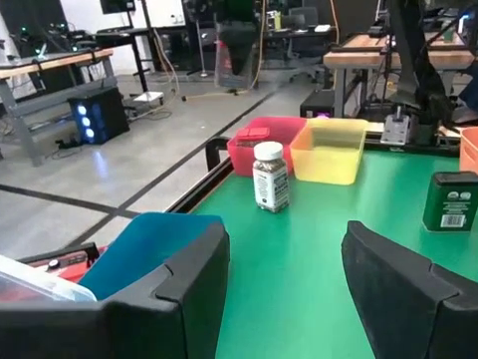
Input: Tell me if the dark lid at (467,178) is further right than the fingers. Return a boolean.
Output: True
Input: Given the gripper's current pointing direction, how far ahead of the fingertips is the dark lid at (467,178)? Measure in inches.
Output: 11.9
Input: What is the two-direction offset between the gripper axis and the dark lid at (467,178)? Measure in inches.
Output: 10.6 right; 3.3 down
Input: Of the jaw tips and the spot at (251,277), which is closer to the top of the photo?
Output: The jaw tips
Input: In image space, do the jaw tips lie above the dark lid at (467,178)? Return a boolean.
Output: False
